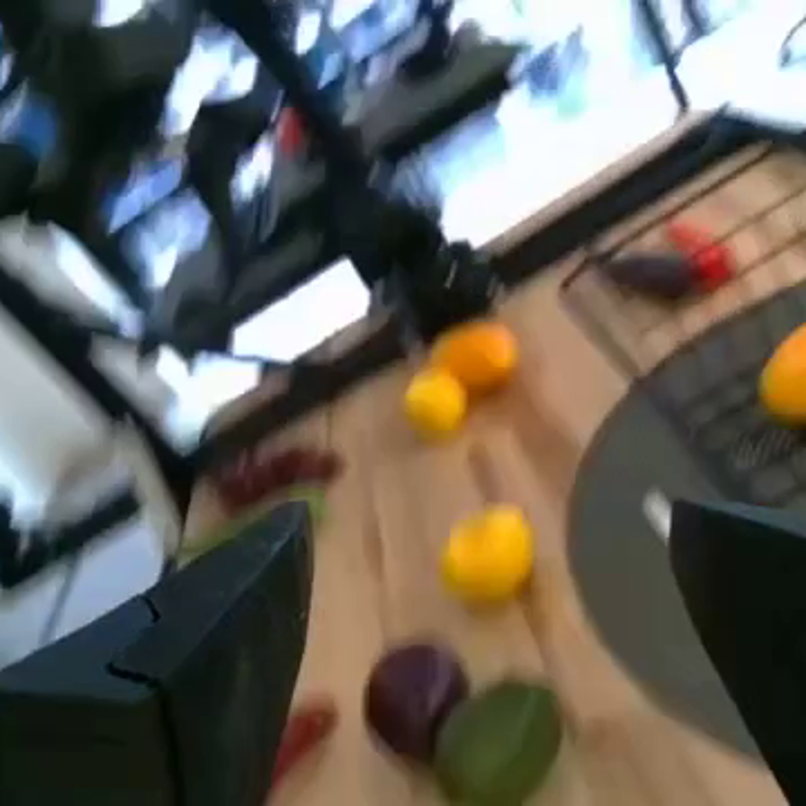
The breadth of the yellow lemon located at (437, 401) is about 55 mm.
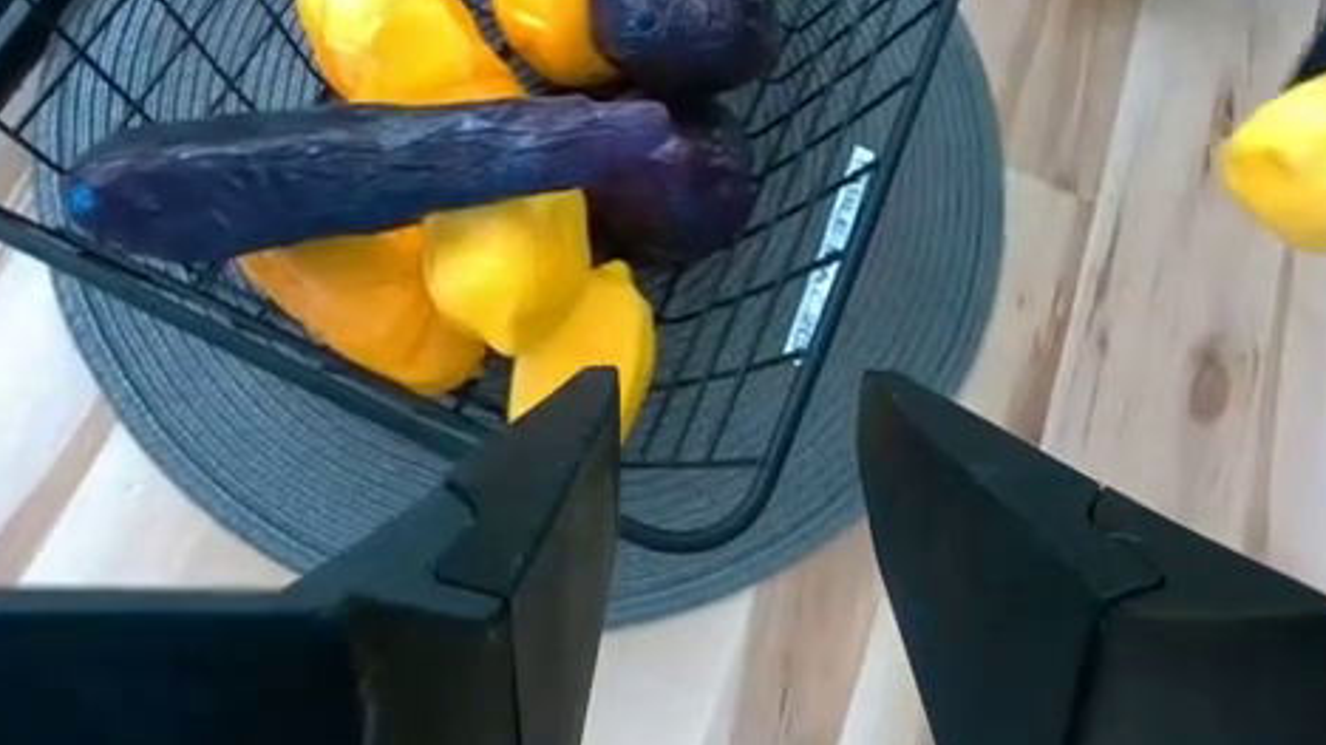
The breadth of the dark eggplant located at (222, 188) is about 34 mm.
